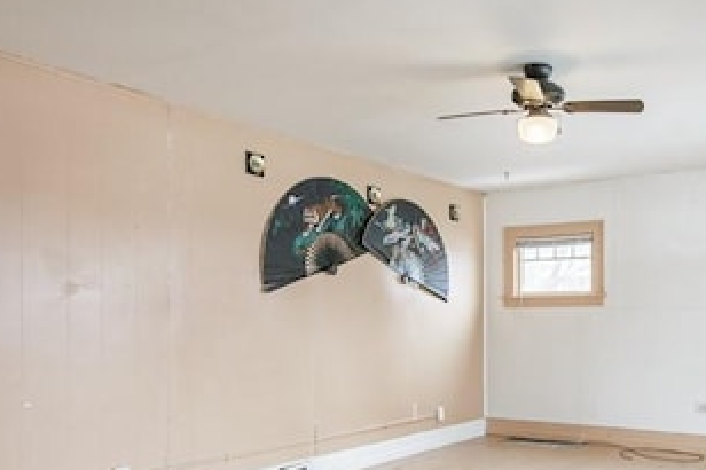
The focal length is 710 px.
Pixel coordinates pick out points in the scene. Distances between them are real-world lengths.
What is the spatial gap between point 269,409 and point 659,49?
3547mm

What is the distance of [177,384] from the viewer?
15.5 ft

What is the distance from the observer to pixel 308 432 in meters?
5.50

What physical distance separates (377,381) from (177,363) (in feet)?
6.50

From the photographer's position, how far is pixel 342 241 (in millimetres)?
5965

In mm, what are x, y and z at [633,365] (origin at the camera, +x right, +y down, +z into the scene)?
(2712, 1255, 6392)

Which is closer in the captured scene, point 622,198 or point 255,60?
point 255,60

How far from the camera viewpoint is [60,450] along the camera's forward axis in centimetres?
413

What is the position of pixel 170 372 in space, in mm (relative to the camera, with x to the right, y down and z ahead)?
(-1124, 892, 4693)

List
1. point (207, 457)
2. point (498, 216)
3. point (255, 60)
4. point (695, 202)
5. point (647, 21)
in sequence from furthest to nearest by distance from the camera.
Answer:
1. point (498, 216)
2. point (695, 202)
3. point (207, 457)
4. point (255, 60)
5. point (647, 21)

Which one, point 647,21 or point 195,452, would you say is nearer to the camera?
point 647,21

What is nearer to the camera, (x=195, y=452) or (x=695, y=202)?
(x=195, y=452)

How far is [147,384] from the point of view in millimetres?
4567

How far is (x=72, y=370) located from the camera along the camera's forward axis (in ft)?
13.9

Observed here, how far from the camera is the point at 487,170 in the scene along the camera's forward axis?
654cm

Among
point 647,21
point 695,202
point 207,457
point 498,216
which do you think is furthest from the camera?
point 498,216

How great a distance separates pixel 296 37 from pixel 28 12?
1164mm

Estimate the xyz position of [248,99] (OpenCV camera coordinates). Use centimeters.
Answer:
(-62, -83, 478)

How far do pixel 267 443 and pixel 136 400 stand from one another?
1093 mm

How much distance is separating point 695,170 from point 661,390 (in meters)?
2.08

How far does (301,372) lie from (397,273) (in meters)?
1.42

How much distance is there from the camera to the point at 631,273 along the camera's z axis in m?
6.51

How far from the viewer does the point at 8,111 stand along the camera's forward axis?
164 inches
